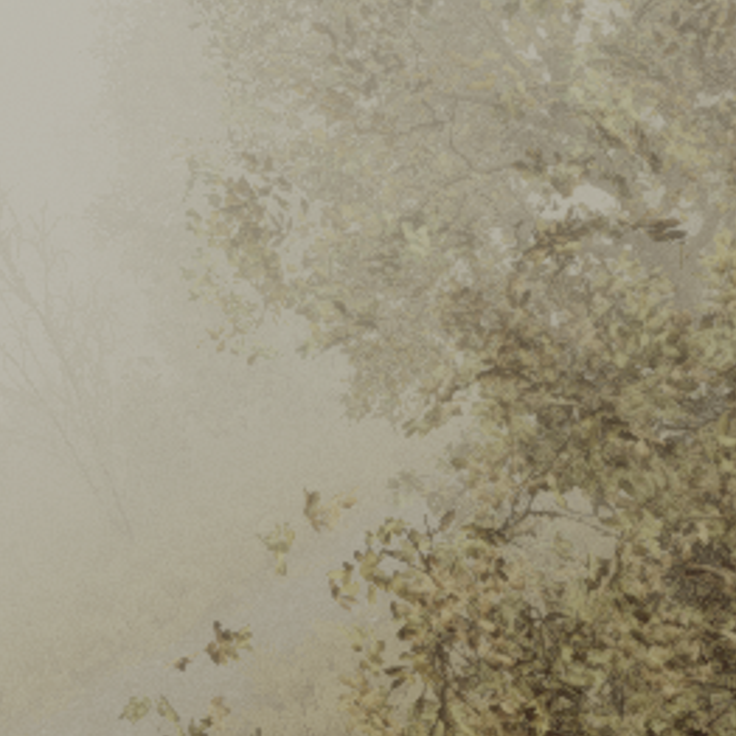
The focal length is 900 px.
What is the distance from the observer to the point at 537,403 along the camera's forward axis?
7106 mm

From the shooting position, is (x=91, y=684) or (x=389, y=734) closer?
(x=389, y=734)

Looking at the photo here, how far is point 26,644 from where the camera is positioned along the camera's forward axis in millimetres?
16275

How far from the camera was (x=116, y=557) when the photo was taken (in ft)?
66.2

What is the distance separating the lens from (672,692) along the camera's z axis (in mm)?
5767

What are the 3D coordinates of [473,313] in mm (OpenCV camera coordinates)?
(810, -521, 7944)

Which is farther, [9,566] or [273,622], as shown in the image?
[9,566]

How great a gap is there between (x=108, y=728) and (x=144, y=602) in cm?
364

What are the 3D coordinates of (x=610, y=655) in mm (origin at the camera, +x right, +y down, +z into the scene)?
(1223, 1483, 5686)

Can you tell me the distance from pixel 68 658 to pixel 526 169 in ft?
43.5

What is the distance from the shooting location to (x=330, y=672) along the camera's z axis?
13.8 m

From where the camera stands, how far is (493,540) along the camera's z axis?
5676 mm

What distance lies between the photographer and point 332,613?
15.9 m

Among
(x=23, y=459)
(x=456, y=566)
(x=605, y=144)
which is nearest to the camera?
(x=456, y=566)

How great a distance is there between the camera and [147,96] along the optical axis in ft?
78.4

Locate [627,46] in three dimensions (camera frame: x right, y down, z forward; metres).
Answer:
(2.22, -2.87, 8.16)

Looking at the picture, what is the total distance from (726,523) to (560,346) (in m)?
1.41

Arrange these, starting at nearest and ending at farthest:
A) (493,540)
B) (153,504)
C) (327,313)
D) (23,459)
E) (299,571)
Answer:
(493,540)
(327,313)
(299,571)
(153,504)
(23,459)

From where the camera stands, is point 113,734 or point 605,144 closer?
point 605,144

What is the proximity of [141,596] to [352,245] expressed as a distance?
33.9 ft

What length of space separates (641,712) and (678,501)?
4.16ft
